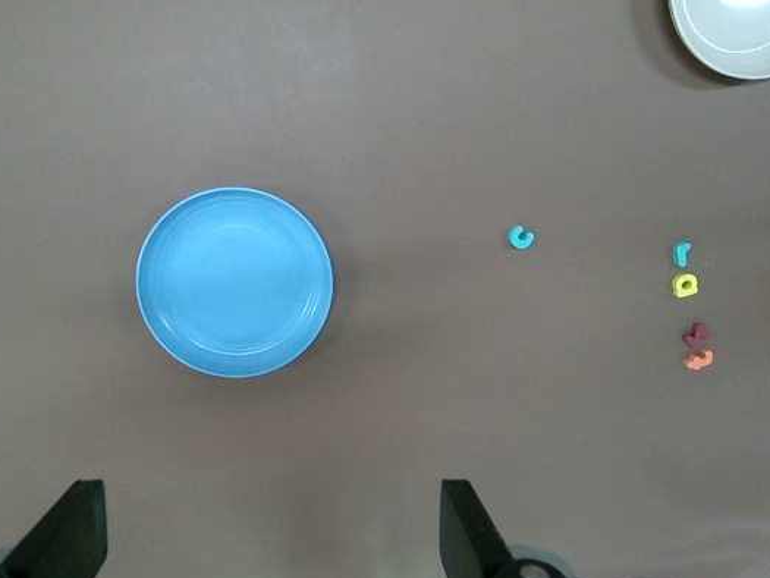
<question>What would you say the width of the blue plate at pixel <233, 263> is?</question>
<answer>0.199 m</answer>
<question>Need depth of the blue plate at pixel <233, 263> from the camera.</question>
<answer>0.593 m</answer>
